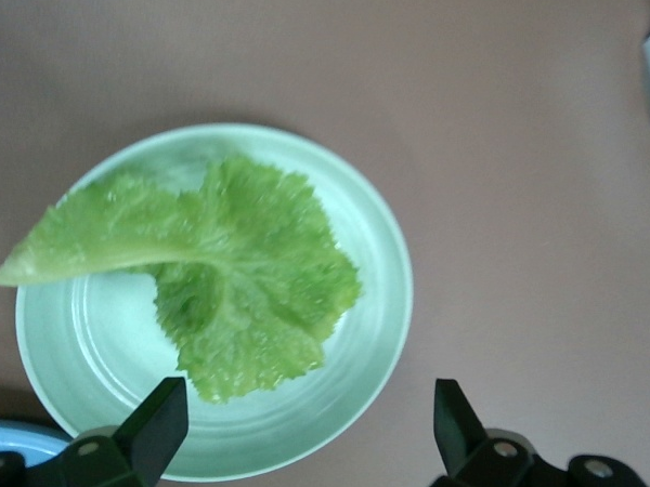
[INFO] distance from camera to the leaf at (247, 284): 22.1 cm
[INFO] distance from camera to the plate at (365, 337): 26.1 cm
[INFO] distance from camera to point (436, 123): 25.4 cm
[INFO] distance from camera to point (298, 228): 23.1 cm
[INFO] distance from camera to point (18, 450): 22.2 cm
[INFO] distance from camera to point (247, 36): 21.5 cm
